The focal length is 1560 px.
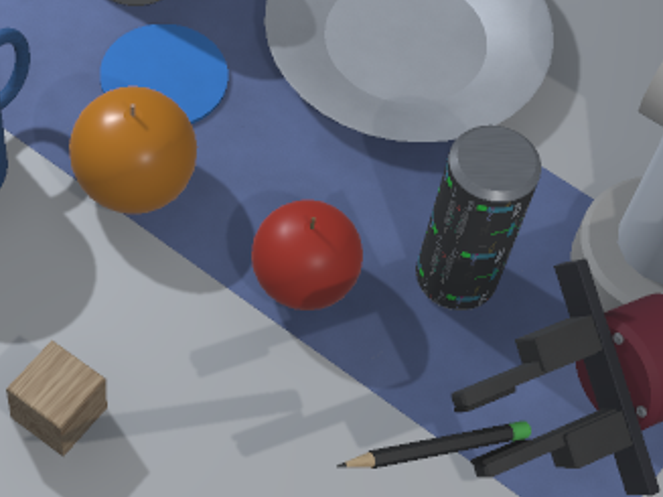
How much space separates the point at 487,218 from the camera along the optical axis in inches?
35.98

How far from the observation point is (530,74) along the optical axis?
1096 millimetres

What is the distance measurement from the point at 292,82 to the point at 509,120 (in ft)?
0.50

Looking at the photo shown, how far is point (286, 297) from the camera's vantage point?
0.96m

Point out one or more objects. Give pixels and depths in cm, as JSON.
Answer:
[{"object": "cube", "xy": [57, 398], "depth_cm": 90.1}, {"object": "pencil", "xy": [440, 445], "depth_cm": 66.8}, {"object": "can", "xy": [477, 216], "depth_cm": 91.4}, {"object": "coaster", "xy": [169, 67], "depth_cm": 108.4}]

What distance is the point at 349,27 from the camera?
1.12 m

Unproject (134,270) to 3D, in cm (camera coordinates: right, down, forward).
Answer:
(-12.7, 1.4, 100.0)

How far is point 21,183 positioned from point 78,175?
61 mm

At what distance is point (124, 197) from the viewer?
977mm

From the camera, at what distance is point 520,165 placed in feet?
2.98

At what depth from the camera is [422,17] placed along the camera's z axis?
3.706 ft

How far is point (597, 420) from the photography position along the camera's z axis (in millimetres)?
701

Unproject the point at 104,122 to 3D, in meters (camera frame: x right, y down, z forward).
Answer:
(-0.142, -0.079, 0.969)

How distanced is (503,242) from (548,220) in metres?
0.12
